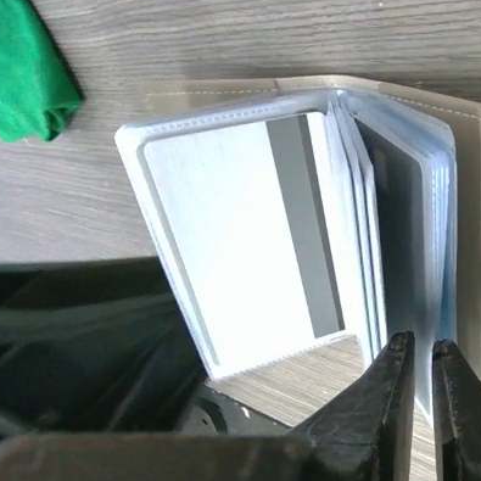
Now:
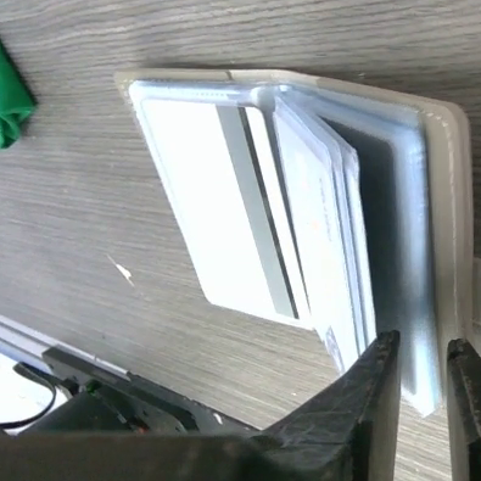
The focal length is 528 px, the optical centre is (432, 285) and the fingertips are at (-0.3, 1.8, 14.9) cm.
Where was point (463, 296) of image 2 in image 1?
out of view
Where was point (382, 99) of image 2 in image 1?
[448, 106]
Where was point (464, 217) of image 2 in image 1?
out of view
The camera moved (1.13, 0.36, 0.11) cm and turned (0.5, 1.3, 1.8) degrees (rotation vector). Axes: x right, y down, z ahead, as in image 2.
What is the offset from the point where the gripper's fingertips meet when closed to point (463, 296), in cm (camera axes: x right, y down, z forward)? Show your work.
In image 1: out of view, so can't triangulate
Estimated depth ≈ 14.6 cm
Right of the camera = (x - centre x) × depth / focal length = (463 - 432) × 14.6 / 528 = 0.9 cm
Down from the camera = (y - centre y) × depth / focal length = (296 - 285) × 14.6 / 528 = 0.3 cm
Offset = (right, down, depth) - fingertips = (0.9, 0.3, 14.6) - (-0.3, 1.8, 14.9) = (1.2, -1.5, -0.3) cm
If I closed now, would that point be between the fingertips? maybe
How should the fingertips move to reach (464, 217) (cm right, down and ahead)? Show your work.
In image 1: out of view, so can't triangulate
Estimated depth ≈ 13.5 cm
Right of the camera = (x - centre x) × depth / focal length = (464 - 432) × 13.5 / 528 = 0.8 cm
Down from the camera = (y - centre y) × depth / focal length = (217 - 285) × 13.5 / 528 = -1.7 cm
Offset = (right, down, depth) - fingertips = (0.8, -1.7, 13.5) - (-0.3, 1.8, 14.9) = (1.1, -3.5, -1.4) cm
If I closed now, would that point be between the fingertips? no
